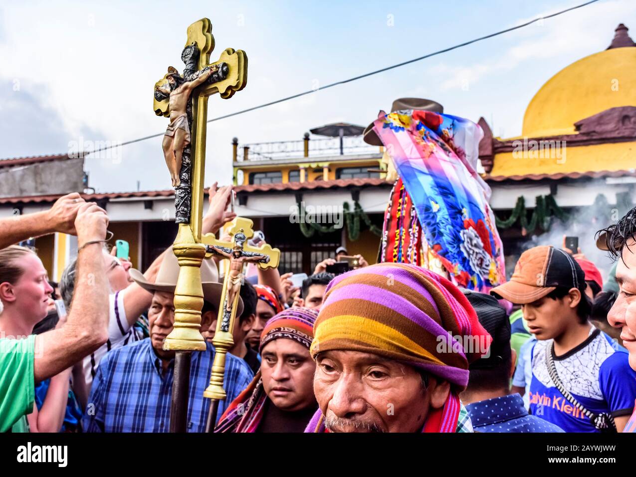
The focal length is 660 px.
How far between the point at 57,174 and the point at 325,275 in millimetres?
1730

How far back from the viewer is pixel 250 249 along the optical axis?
2484 mm

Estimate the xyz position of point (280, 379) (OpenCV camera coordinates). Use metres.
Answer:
(-0.14, 0.51, 2.37)

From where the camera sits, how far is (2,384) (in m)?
1.91

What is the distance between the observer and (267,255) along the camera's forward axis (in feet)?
8.37

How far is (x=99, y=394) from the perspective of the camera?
9.12 feet

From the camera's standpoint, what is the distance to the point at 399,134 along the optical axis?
360 cm

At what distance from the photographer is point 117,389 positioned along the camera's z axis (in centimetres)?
277

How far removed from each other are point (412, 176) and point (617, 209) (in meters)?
3.43

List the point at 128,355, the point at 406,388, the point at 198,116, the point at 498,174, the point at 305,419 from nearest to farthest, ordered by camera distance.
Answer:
the point at 406,388 → the point at 198,116 → the point at 305,419 → the point at 128,355 → the point at 498,174

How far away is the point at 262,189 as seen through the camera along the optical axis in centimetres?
902

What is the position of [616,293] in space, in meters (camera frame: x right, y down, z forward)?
(1.72, 0.31, 3.79)

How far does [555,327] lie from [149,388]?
5.76 feet

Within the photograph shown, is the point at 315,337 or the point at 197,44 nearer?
the point at 315,337

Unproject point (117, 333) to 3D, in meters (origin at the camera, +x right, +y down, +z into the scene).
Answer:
(-0.99, 0.47, 3.24)

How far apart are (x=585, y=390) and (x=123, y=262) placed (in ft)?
8.86

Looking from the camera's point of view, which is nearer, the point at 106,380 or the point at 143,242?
the point at 106,380

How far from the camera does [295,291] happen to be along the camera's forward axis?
5347 millimetres

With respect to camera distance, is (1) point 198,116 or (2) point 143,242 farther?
(2) point 143,242

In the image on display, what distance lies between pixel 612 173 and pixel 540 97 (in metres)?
7.30

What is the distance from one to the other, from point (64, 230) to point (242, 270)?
0.62 metres

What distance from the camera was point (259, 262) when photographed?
2.53 meters

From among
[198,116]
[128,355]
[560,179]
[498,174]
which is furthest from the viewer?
[498,174]
